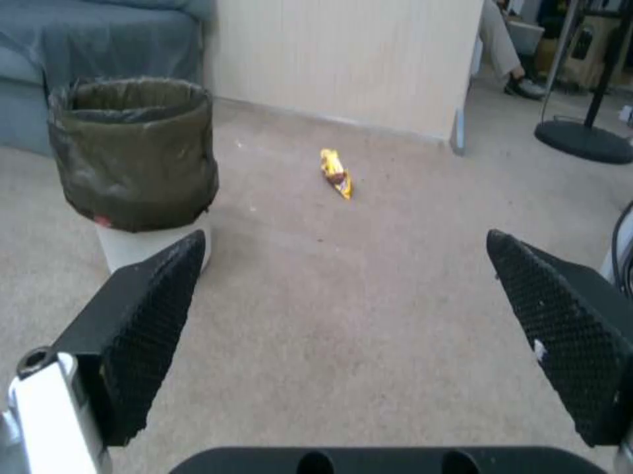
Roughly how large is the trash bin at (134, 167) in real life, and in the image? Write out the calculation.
Physical size ≈ 27.8 cm
Endpoints: (126, 79), (140, 232)
Size in the image = √((140 - 126)² + (232 - 79)²) = 154 px
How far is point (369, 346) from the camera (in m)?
0.559
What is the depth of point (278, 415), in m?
0.457
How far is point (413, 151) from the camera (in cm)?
131.5
